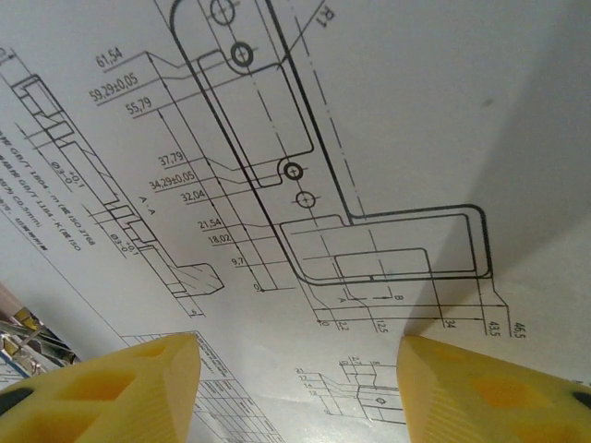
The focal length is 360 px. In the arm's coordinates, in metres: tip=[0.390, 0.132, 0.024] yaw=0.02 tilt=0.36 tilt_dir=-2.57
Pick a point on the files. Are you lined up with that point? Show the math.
Files: pixel (369, 137)
Where the gripper would land: (306, 330)
Gap right in the picture: about 0.010 m
Gap up in the picture: about 0.058 m
Picture right, in the arm's axes = (cos(yaw), sin(yaw)) = (cos(0.02), sin(0.02)) = (1.000, 0.020)
Picture up, in the arm's axes = (-sin(yaw), cos(yaw)) = (-0.020, 1.000)
Move = gap right * picture right + gap up * picture up = 0.010 * (1.000, 0.020) + 0.058 * (-0.020, 1.000) = (0.009, 0.058) m
New position = tip + move = (0.390, 0.132) + (0.009, 0.058) = (0.399, 0.190) m
Length of the move = sqrt(0.009^2 + 0.058^2) = 0.059 m
Lined up (within 0.02 m)? 0.059 >= 0.02, so no
